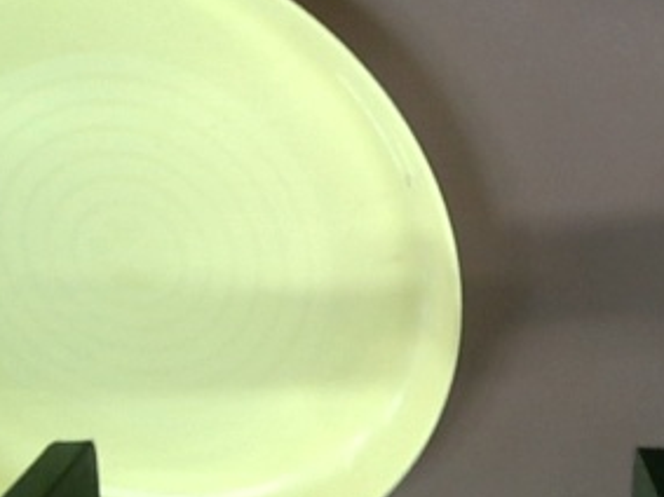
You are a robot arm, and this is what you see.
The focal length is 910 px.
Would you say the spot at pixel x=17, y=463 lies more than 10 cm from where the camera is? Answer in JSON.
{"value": true}

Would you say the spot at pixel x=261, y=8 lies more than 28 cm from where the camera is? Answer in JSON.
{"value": false}

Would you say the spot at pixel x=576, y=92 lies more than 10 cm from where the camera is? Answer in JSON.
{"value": true}

